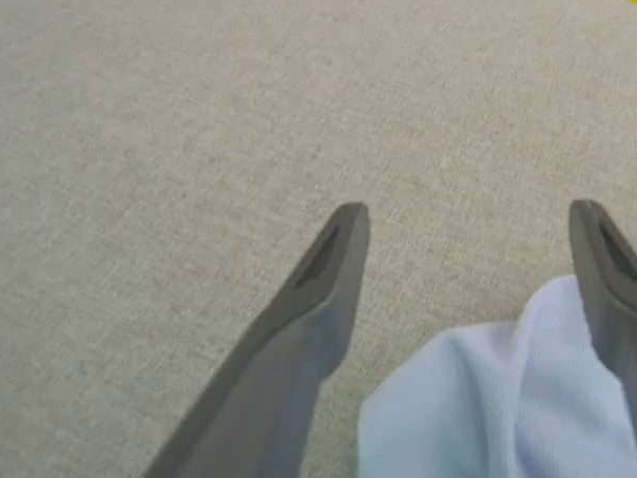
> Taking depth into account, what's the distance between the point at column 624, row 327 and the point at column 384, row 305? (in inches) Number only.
4.4
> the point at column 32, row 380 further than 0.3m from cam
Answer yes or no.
no
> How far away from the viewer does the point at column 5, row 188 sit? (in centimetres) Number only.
22.2
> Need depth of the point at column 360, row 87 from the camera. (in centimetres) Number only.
24.4
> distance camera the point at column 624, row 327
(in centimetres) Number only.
7.0
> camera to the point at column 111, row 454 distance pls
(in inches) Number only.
6.4
